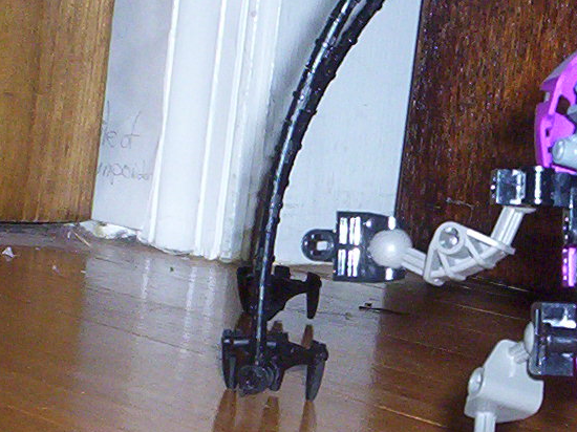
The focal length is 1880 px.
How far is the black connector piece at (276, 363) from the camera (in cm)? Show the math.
Opposite edges: (221, 358), (324, 369)
True size ~ 3.4 cm
Apparent size = sqrt((324 - 221)**2 + (369 - 358)**2) = 104 px
Distance from the camera = focal length * true size / apparent size = 1880 * 3.4 / 104 = 61.5 cm
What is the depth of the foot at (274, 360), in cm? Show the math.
Opposite edges: (221, 358), (324, 368)
True size ~ 3.4 cm
Apparent size = sqrt((324 - 221)**2 + (368 - 358)**2) = 103 px
Distance from the camera = focal length * true size / apparent size = 1880 * 3.4 / 103 = 62.1 cm
